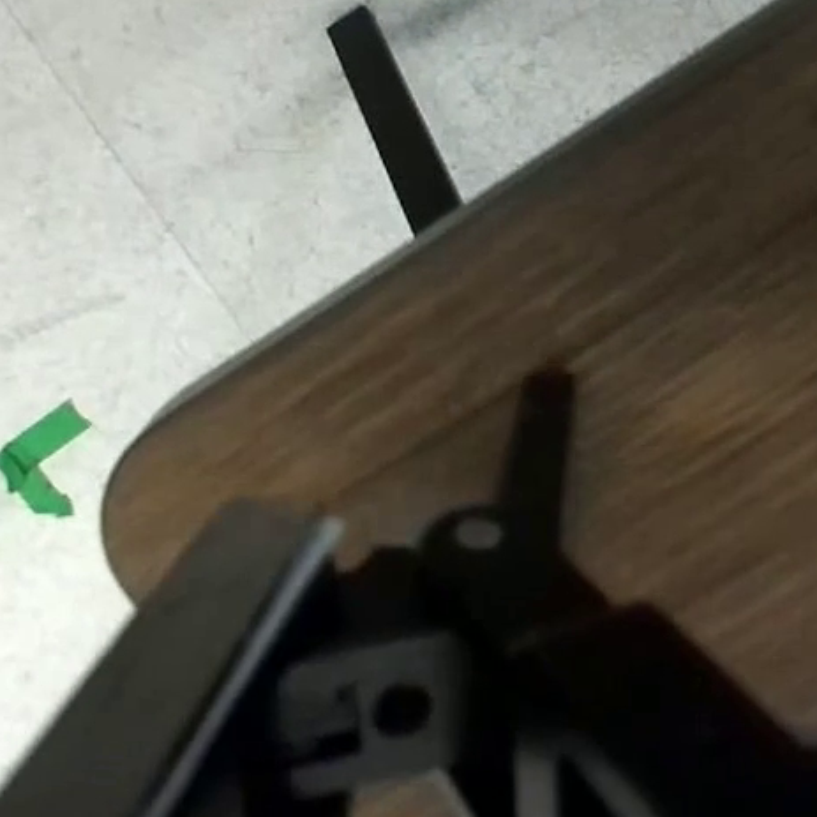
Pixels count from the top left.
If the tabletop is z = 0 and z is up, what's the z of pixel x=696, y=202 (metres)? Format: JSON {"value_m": 0.000}
